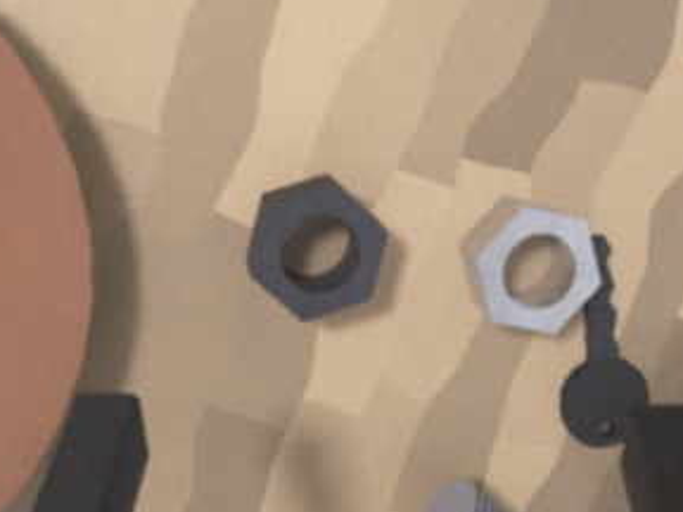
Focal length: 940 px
The z-distance from the camera to the point at (91, 20) is 18.4 cm.
From where the picture was taken, the nut at pixel (328, 283) is about 19.8 cm away.
The 3D distance between the nut at pixel (328, 283) and the key at pixel (601, 370) comes to 7.1 cm.
The distance between the lens and the point at (582, 368) is 22.1 cm.
The camera is separated from the key at pixel (601, 370) by 22.0 cm.
The distance from the point at (119, 195) to the point at (442, 470) is 9.8 cm.
